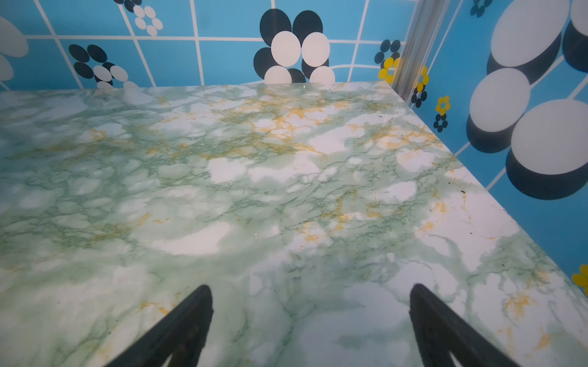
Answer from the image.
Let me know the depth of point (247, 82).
Looks like 16.7 inches.
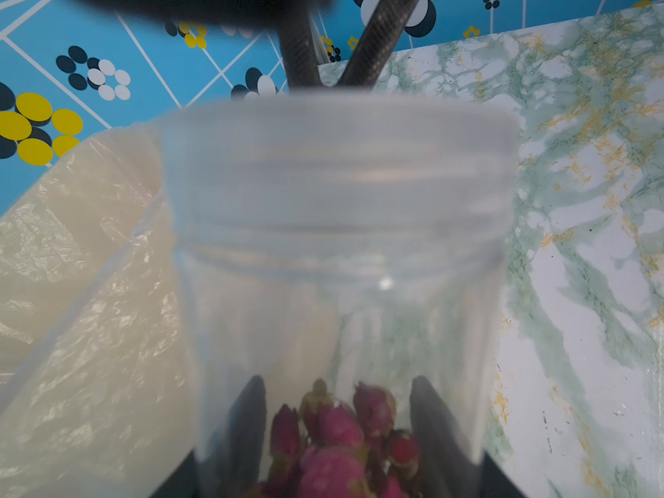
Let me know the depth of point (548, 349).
Looks like 10.5 inches.
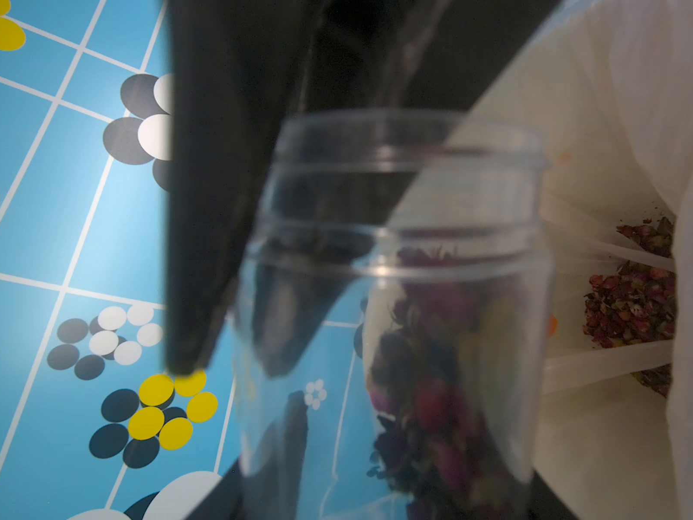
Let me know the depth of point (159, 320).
Looks like 15.3 inches.
